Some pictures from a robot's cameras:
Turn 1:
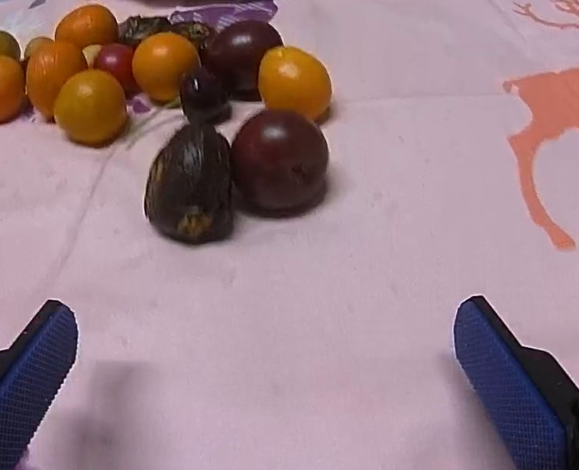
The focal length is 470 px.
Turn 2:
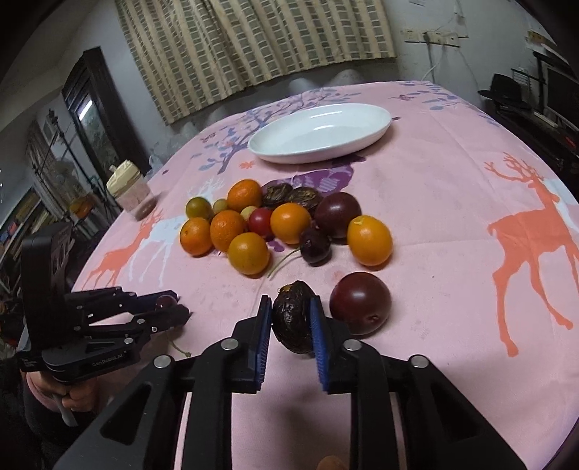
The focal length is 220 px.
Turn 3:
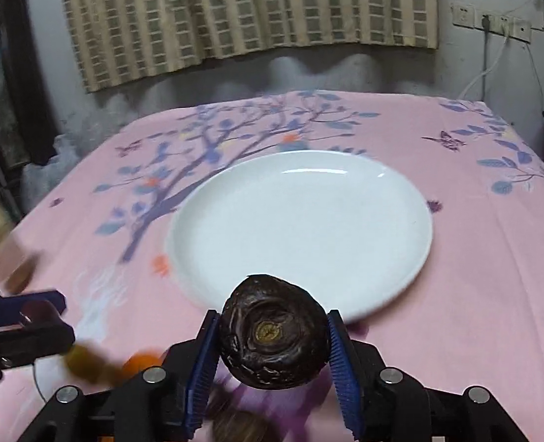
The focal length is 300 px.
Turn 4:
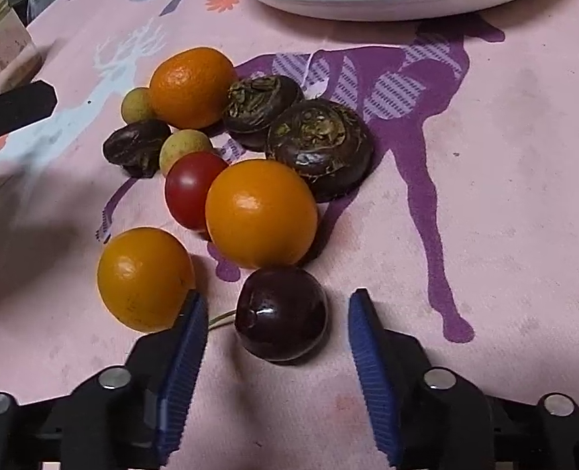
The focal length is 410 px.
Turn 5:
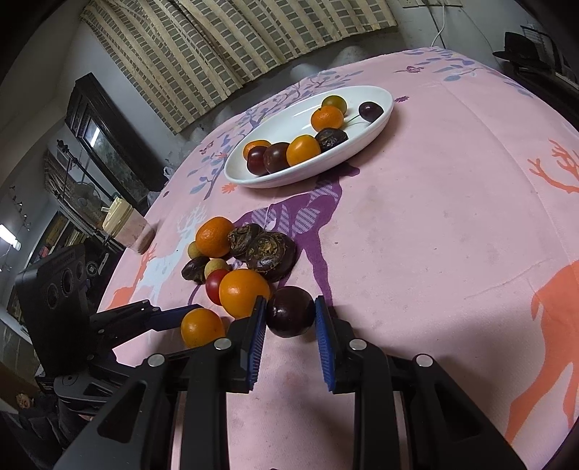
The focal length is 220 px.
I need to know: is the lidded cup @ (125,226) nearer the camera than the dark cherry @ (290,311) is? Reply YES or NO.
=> NO
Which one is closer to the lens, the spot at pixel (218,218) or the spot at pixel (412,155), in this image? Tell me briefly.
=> The closer one is the spot at pixel (412,155).
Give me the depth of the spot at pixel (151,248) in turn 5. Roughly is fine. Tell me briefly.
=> It's 37 cm away.
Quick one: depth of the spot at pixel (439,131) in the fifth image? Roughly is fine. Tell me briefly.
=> Around 17 cm.
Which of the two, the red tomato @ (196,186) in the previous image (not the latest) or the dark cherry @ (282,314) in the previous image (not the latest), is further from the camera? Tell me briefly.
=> The red tomato, by depth.
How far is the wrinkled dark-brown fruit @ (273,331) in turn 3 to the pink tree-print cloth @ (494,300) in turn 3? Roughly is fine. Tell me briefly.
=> Close to 21 cm.
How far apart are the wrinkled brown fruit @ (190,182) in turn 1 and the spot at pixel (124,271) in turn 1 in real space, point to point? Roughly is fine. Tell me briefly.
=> About 4 cm.
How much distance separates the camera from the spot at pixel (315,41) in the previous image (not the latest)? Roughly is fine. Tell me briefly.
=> Estimated at 21 cm.
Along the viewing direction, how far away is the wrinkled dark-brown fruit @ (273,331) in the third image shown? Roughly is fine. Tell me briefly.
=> About 11 cm from the camera.
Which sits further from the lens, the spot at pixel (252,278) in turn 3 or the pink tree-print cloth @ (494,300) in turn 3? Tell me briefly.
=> Probably the pink tree-print cloth @ (494,300) in turn 3.
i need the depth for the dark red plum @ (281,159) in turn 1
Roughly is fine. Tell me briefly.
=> I'd say 17 cm.
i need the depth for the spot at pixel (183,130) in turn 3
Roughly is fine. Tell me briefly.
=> Approximately 59 cm.
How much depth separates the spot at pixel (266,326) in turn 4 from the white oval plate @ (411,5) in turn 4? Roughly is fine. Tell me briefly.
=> The gap is 5 cm.
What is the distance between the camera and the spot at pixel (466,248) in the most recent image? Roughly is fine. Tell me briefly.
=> Somewhere near 10 cm.
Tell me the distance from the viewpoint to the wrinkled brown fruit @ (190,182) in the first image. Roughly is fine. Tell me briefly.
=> Close to 16 cm.
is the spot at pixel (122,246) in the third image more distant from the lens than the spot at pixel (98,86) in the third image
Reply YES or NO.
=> NO
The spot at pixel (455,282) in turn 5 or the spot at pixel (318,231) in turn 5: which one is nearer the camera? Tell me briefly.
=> Going with the spot at pixel (455,282) in turn 5.
